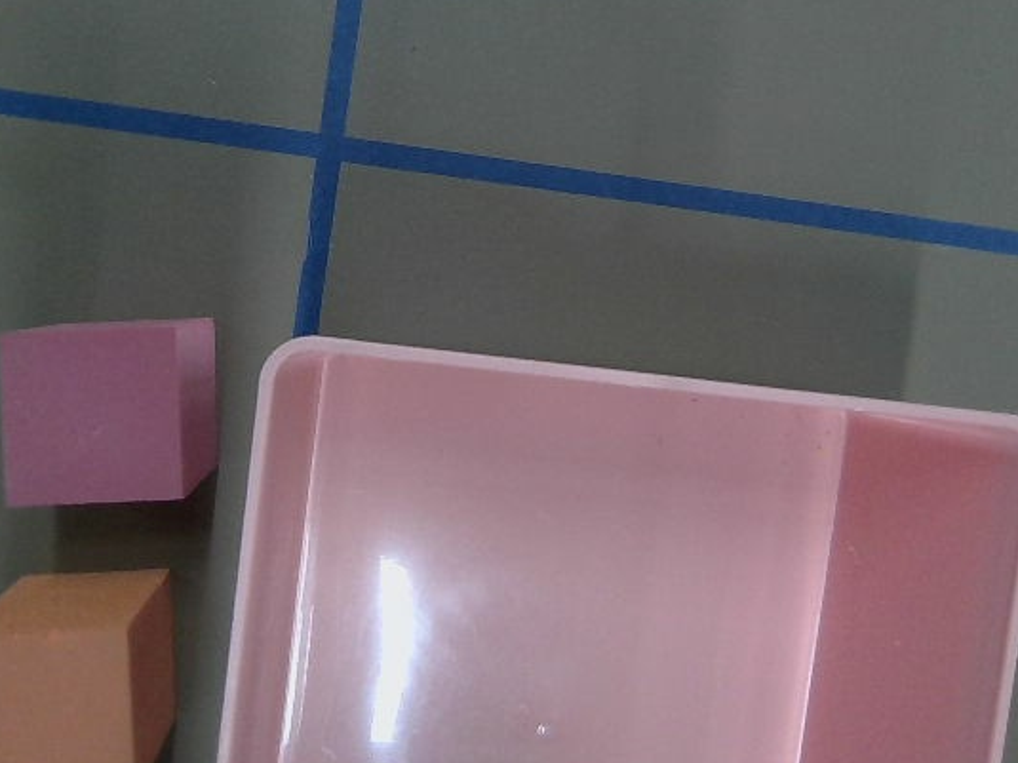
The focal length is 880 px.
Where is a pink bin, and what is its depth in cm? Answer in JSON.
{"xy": [512, 564], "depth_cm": 37.4}
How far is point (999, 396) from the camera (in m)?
0.39
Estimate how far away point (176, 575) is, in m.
0.37
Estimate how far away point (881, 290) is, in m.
0.38
